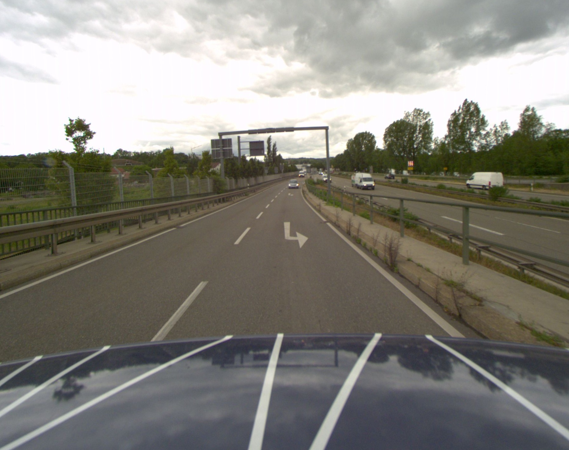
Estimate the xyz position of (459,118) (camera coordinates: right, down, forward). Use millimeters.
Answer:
(43485, -26573, 70147)

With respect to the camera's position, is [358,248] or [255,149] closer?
[358,248]

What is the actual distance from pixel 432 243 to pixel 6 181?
51.7 ft

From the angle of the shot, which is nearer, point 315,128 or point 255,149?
point 315,128

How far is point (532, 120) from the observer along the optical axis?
53.4 m

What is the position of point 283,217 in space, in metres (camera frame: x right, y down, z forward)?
(-0.12, -0.38, 14.70)

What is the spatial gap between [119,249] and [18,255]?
2084 millimetres

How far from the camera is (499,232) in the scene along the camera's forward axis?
55.9ft

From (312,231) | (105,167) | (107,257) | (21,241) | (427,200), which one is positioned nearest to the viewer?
(21,241)

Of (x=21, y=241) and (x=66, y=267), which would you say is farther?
(x=66, y=267)

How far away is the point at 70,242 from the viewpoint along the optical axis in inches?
313

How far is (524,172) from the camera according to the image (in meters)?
60.8

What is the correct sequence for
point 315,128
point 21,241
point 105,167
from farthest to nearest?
point 315,128, point 105,167, point 21,241

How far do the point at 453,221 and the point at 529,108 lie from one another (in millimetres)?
58567

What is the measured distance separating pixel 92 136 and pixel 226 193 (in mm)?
15746

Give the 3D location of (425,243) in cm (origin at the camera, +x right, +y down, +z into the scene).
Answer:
(690, 86, 1461)

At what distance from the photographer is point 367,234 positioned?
877 centimetres

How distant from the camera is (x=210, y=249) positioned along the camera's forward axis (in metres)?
8.06

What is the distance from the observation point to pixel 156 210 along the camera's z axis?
11672 mm

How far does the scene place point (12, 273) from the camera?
573cm

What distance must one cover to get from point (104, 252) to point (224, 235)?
3.75m

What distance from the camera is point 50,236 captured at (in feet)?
20.8

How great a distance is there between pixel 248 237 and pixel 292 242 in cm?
172
